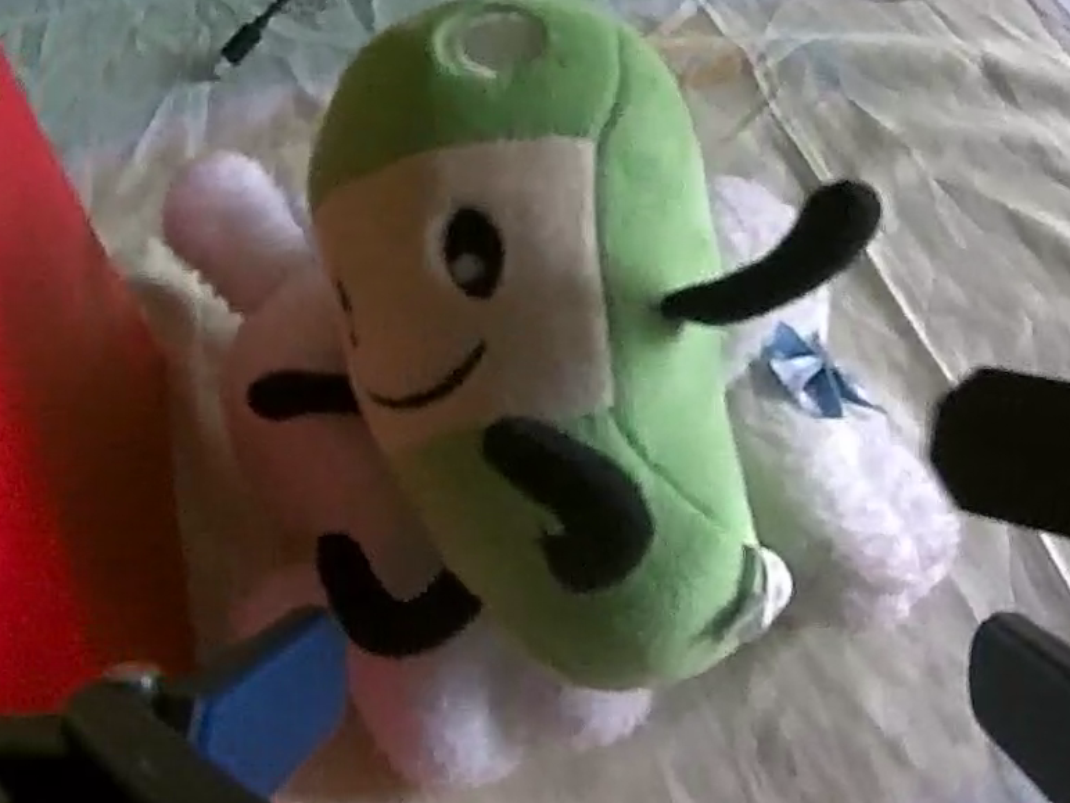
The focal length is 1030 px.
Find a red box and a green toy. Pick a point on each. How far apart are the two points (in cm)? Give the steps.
Red box: pixel (47, 552), depth ≈ 17.3 cm
Green toy: pixel (509, 176), depth ≈ 15.8 cm
Offset in the image plane ≈ 11.7 cm
Depth offset = 17.3 - 15.8 = 1.5 cm
Total distance = √(offset in the image plane² + depth offset²) = √(11.7² + 1.5²) = 11.8 cm
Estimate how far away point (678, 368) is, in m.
0.17
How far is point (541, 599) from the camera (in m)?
0.17
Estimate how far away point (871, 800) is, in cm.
22.8
